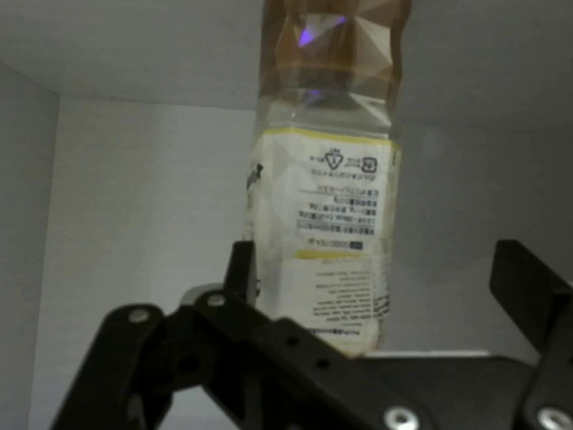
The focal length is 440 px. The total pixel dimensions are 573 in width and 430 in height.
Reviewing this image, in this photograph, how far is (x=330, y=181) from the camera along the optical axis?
17.2 cm

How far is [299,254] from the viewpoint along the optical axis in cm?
17.2

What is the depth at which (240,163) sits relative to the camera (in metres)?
0.448

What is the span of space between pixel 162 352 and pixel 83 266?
0.387m

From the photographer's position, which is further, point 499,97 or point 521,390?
point 499,97

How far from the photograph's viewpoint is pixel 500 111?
39.3 cm

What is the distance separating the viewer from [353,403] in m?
0.072

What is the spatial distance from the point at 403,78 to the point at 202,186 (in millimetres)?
225

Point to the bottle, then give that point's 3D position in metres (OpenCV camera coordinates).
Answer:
(323,197), at (0.014, -0.007, 0.172)

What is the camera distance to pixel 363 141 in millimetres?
175

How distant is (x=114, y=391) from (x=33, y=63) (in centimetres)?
35.9

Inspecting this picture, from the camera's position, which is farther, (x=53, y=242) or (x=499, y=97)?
(x=53, y=242)

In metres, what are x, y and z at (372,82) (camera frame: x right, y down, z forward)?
(0.036, -0.055, 0.180)

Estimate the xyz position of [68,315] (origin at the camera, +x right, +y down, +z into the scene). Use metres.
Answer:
(-0.222, 0.103, 0.452)

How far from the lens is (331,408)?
7.4 cm

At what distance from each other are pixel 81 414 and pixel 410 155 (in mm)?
422

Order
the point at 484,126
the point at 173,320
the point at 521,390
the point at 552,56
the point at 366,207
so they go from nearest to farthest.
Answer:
the point at 521,390 < the point at 173,320 < the point at 366,207 < the point at 552,56 < the point at 484,126

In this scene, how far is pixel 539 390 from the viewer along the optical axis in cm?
7.5
